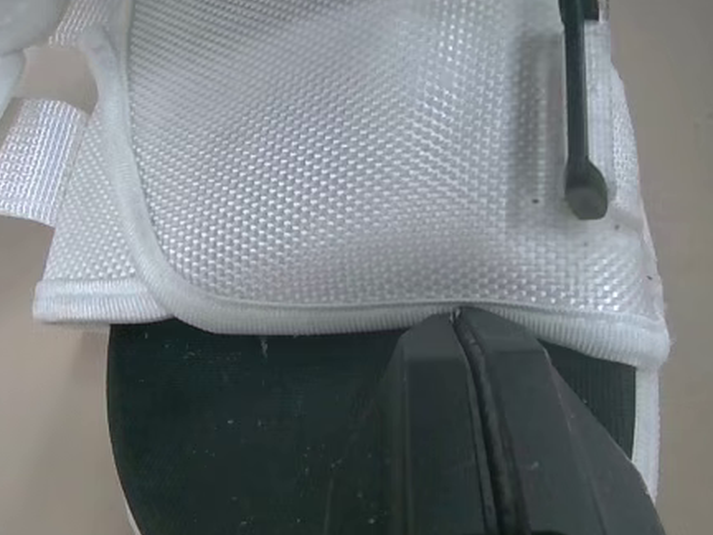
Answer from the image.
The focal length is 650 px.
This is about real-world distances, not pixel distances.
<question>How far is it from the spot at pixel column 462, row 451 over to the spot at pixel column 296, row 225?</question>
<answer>4.7cm</answer>
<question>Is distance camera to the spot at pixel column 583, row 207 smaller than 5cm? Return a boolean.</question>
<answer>false</answer>
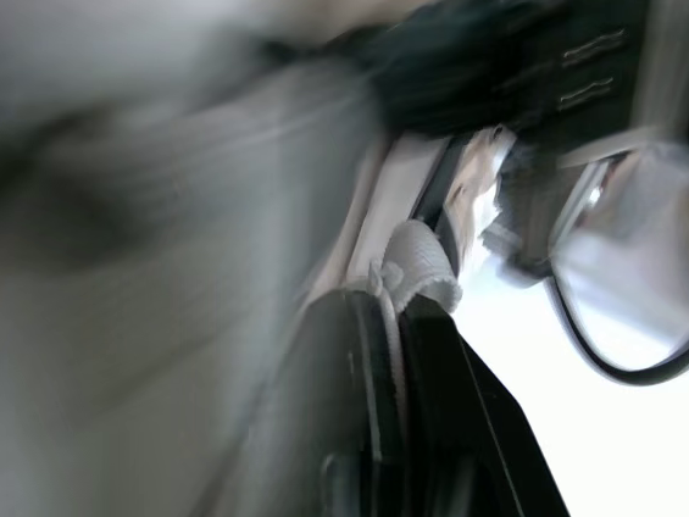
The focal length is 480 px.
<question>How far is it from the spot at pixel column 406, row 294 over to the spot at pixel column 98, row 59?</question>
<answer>6.1cm</answer>
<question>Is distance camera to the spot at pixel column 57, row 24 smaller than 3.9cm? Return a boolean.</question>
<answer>false</answer>
